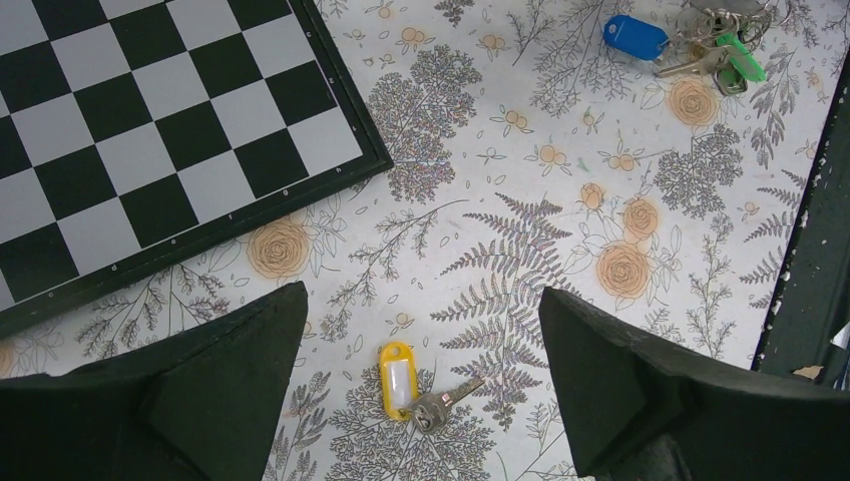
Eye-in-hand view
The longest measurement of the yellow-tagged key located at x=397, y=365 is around 47 mm.
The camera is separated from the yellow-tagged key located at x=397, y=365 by 273 mm.
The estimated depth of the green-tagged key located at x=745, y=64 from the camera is 319 mm.
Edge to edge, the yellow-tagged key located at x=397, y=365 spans 22 mm.
